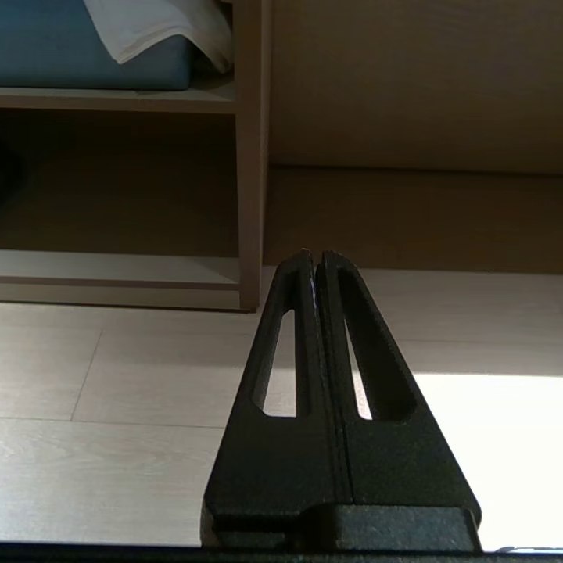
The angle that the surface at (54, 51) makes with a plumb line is 19 degrees.
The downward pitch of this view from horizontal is 46 degrees.
